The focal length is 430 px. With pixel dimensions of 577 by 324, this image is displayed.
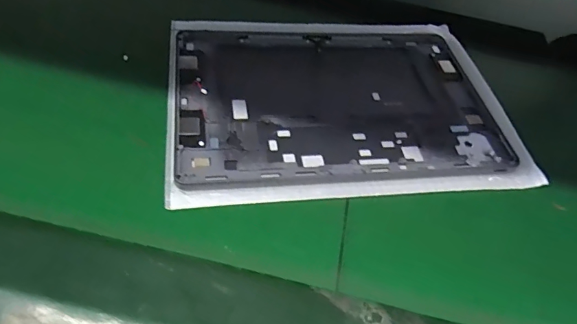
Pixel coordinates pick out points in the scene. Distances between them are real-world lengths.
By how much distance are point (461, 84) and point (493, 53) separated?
1.480 ft

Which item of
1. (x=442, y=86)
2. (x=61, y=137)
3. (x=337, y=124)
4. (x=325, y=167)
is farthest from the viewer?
(x=61, y=137)

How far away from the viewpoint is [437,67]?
15.42 inches

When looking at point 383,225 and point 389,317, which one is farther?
point 383,225

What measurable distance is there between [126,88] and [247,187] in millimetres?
520

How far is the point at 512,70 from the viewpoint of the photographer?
0.76 m

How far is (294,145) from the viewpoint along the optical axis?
31.6 cm

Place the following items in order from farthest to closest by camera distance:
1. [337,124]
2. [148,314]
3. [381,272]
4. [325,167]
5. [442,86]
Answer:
1. [442,86]
2. [337,124]
3. [325,167]
4. [381,272]
5. [148,314]

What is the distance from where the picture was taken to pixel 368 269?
267 mm

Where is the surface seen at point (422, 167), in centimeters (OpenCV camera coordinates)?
(9.9, 0.4, 31.5)

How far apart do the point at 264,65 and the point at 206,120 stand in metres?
0.08

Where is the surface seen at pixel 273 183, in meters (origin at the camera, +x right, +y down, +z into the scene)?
(-0.010, 0.015, 0.291)

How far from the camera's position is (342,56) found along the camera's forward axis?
388mm

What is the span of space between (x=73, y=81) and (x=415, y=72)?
50.5 cm

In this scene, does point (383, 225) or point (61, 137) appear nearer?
point (383, 225)

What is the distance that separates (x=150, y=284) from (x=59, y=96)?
50.4cm

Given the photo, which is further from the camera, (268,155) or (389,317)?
(268,155)

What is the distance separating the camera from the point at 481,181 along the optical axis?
316 mm

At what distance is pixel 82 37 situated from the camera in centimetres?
61.7

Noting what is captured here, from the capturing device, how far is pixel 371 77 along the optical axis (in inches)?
14.75

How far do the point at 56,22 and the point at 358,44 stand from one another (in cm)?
41.9

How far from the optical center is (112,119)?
722 millimetres

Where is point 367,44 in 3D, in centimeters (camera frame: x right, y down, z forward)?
(7.5, -11.1, 40.3)
